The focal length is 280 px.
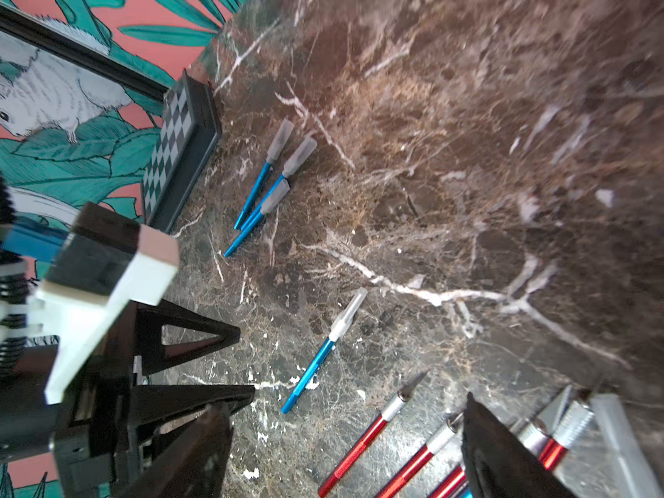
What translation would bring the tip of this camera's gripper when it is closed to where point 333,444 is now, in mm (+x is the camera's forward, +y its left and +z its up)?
(128, 3, -94)

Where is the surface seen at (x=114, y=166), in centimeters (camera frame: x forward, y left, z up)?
(64.4, 48.3, 17.1)

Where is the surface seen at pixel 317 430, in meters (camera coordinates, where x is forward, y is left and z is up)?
(0.236, 0.012, -0.145)

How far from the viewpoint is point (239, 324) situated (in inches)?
13.41

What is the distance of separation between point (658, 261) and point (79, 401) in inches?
10.94

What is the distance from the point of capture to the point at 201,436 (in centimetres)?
7.6

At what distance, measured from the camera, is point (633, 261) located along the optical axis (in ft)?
0.386

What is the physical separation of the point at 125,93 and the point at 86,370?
0.725 m

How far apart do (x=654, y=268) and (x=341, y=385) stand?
0.638 feet

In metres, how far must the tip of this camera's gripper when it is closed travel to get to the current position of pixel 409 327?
0.106

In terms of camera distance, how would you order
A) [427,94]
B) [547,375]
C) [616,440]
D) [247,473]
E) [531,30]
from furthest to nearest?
[247,473]
[427,94]
[531,30]
[547,375]
[616,440]

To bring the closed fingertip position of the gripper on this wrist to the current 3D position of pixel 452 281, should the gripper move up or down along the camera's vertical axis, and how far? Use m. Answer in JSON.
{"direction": "up", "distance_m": 0.034}

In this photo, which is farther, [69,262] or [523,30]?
[523,30]

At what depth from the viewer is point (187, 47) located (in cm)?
56.3

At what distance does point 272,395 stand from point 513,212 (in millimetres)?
260

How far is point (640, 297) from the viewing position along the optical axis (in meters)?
0.115

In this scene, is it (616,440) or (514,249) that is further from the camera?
(514,249)

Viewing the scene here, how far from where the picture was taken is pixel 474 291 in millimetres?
162

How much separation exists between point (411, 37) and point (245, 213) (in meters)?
0.241

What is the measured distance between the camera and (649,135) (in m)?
0.119

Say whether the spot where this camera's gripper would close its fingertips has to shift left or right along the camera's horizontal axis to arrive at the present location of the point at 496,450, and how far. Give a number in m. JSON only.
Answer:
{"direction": "right", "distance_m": 0.039}

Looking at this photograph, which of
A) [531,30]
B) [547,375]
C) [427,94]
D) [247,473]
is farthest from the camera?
[247,473]

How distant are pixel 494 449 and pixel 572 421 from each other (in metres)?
0.087

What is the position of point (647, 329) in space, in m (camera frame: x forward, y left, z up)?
(0.112, -0.134, -0.032)

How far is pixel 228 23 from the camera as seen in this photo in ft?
1.492

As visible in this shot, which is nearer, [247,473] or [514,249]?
[514,249]

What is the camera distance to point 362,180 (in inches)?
9.09
